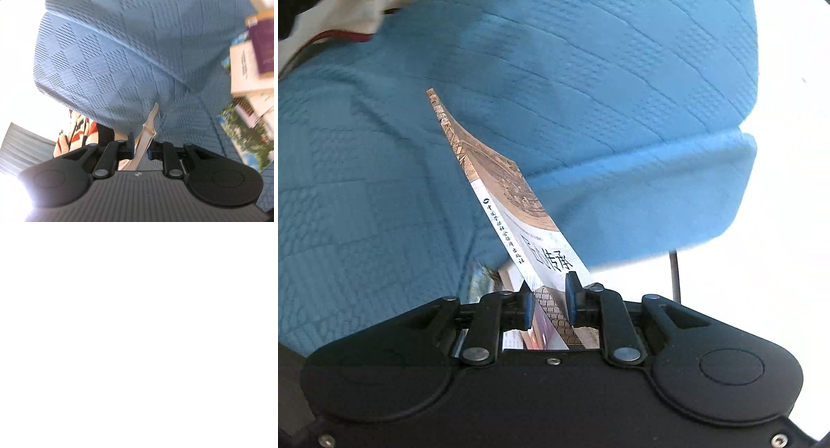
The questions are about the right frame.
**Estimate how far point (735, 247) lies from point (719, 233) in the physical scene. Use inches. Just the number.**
6.5

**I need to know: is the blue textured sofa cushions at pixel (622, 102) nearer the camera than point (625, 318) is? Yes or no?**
No

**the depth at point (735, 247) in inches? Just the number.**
26.5

